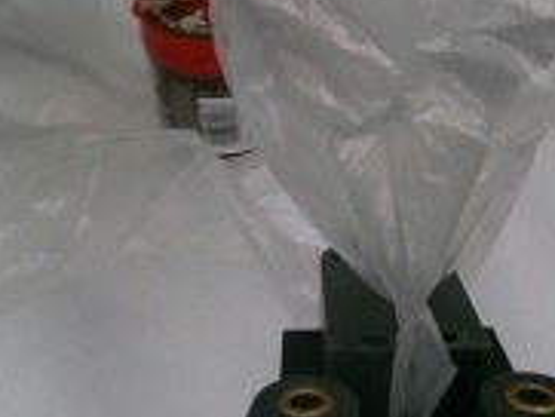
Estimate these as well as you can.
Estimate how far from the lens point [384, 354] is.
The camera is 79 millimeters from point [384, 354].
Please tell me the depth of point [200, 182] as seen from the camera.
About 311 millimeters from the camera.
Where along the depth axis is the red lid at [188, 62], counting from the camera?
296 millimeters from the camera.
